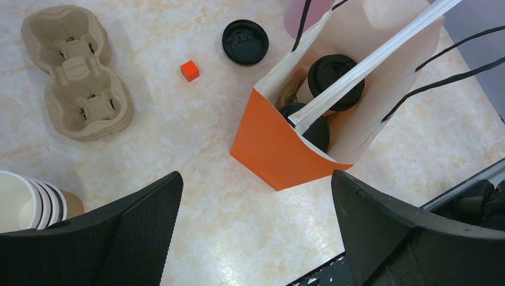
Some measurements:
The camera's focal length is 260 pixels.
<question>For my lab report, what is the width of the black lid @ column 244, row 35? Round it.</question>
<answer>9 cm</answer>
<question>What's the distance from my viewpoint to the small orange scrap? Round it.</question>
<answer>47 cm</answer>
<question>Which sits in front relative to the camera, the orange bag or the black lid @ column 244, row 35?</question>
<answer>the orange bag</answer>
